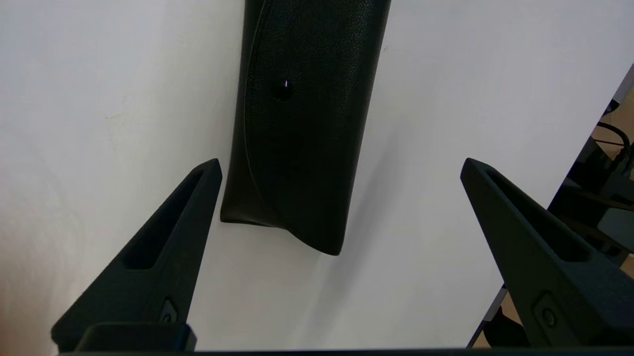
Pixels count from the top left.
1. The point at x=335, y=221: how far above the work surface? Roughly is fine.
4 cm
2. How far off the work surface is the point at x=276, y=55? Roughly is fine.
4 cm
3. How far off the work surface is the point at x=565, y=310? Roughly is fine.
15 cm
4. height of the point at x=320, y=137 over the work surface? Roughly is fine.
4 cm
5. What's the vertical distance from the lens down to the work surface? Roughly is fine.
19 cm
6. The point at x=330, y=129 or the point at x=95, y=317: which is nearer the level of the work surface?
The point at x=330, y=129
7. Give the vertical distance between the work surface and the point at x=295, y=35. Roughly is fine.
4 cm
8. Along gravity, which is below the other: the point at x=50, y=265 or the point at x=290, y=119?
The point at x=50, y=265
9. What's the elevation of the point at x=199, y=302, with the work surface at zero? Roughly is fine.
0 cm
